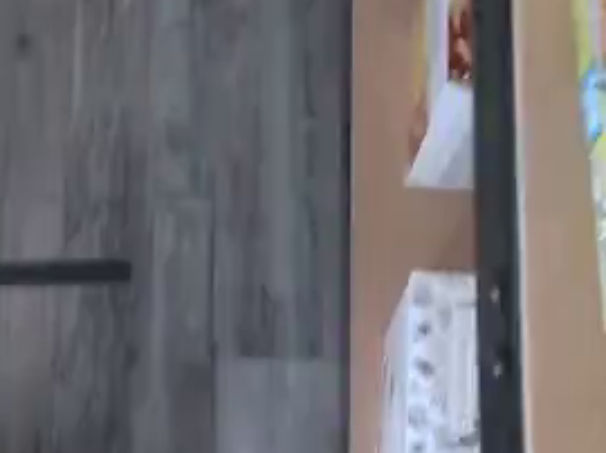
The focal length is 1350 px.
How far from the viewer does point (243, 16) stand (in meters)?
1.14

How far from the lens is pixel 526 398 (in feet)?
1.09

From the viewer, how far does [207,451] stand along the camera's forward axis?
3.394ft

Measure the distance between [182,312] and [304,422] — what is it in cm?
12.9

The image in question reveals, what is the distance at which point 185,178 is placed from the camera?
1.10 metres

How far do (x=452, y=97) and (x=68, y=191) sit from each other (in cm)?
38.6

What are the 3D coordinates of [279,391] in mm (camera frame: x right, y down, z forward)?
(-18, 128, 1048)

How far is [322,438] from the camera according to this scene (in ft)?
3.41

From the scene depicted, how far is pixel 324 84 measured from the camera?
3.682 feet

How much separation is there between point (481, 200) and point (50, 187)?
0.75 meters

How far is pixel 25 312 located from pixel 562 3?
0.77m

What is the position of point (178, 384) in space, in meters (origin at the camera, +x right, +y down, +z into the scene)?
(-0.097, 0.123, 1.049)

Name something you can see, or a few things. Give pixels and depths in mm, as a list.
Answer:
- grey wood-grain floor [50, 122]: 1115 mm

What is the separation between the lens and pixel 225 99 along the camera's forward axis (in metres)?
1.12

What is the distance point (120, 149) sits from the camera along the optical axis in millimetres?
1107

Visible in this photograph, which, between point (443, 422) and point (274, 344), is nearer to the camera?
point (443, 422)

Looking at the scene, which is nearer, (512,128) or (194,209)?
(512,128)

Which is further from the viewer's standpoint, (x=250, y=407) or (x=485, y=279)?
(x=250, y=407)
